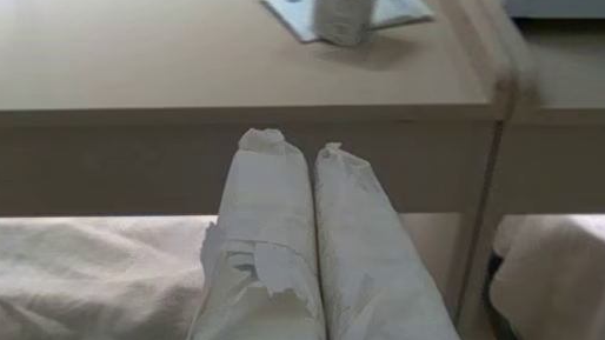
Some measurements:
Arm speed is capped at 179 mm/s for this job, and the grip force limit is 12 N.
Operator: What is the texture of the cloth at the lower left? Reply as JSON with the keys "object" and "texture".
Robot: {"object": "cloth", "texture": "wrinkled"}
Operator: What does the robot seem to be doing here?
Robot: Possibly reaching toward an object; it isn't certain
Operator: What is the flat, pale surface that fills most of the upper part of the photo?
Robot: A tabletop
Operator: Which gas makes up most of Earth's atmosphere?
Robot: Nitrogen
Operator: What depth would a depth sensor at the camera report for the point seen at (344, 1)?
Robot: 60.1 centimeters
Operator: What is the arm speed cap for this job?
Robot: 179 mm/s
